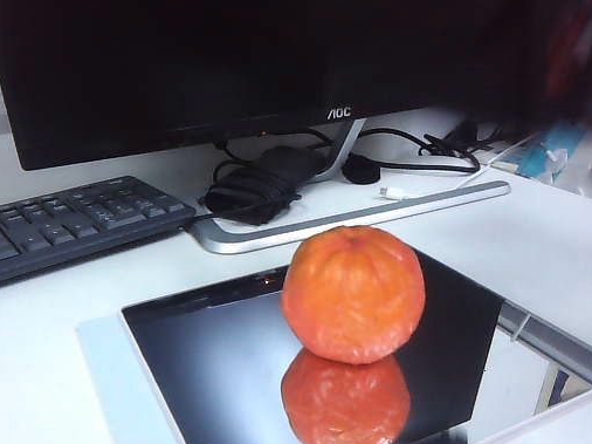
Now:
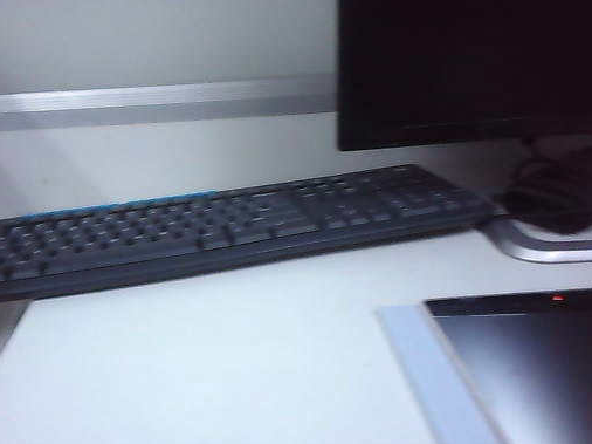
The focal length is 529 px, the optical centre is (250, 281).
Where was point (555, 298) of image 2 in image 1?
[236, 287]
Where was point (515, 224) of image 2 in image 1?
[216, 222]
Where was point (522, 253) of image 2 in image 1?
[221, 248]
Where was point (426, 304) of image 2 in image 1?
[122, 312]
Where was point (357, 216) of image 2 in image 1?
[62, 234]
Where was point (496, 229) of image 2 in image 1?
[199, 228]
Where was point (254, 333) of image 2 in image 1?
out of view
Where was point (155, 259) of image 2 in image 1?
out of view
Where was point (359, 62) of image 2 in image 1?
[21, 80]
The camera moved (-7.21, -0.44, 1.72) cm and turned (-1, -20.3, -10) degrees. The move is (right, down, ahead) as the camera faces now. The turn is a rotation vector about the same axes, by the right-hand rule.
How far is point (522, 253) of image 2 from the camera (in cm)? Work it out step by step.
Match in image 1: (221, 248)
Lens distortion: small
With the camera's turn undone = (221, 248) rotated by (1, 20.3, 10) degrees = (420, 249)
Disparity in x = 420 - 522 = -102 px
Pixels from centre = 420 - 250 = 170 px
Depth = (focal length * move right - pixels from centre * move ahead) / disparity = (529 * (-7.21) - 170 * 1.72) / (-102) = (-3814.09 - 292.4) / (-102) = -4106.49 / (-102) = 40.3 cm
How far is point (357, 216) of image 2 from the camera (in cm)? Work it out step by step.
Match in image 1: (62, 234)
Lens distortion: small
With the camera's turn undone = (62, 234) rotated by (1, 20.3, 10) degrees = (267, 213)
Disparity in x = 267 - 357 = -90 px
Pixels from centre = 267 - 250 = 17 px
Depth = (focal length * move right - pixels from centre * move ahead) / disparity = (529 * (-7.21) - 17 * 1.72) / (-90) = (-3814.09 - 29.24) / (-90) = -3843.33 / (-90) = 42.7 cm
